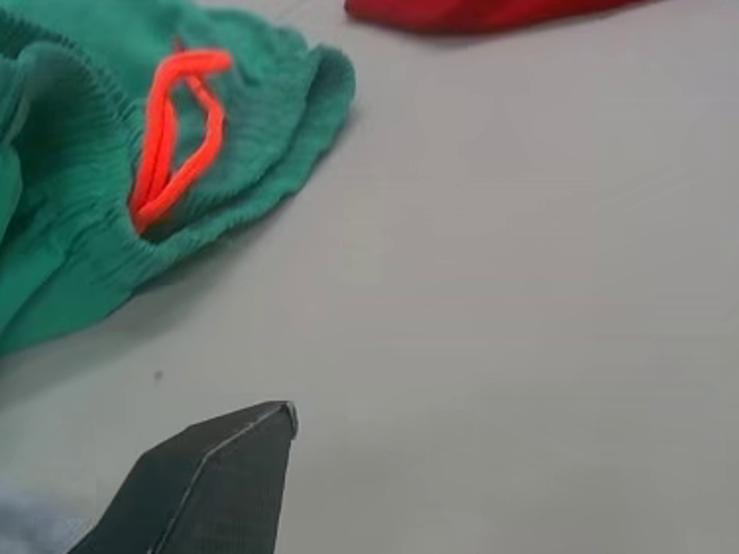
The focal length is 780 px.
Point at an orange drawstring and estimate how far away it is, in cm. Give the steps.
Position in the image: (156, 193)
Edge pixels: (145, 135), (218, 148)
Apparent size = √((218 − 145)² + (148 − 135)²) = 74 px
Real size ≈ 2.2 cm
Depth = focal length × real size / apparent size = 780 × 2.2 / 74 = 23.2 cm
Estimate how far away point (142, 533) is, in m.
0.06
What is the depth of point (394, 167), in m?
0.28
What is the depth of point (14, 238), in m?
0.23
